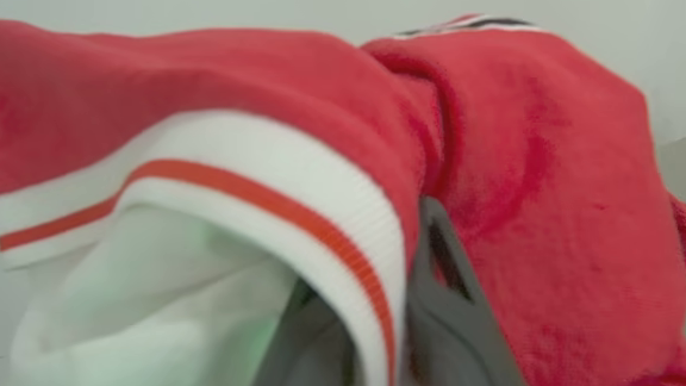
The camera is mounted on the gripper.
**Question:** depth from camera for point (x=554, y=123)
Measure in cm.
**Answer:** 10.7 cm

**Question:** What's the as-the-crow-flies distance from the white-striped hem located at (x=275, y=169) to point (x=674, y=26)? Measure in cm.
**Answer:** 134.4 cm

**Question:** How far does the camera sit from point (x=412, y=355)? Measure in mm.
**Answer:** 82 mm

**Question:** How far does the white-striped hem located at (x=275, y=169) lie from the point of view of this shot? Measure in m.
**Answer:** 0.081 m

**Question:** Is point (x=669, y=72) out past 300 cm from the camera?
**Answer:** Nope

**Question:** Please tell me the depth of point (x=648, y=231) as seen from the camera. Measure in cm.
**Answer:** 10.4 cm

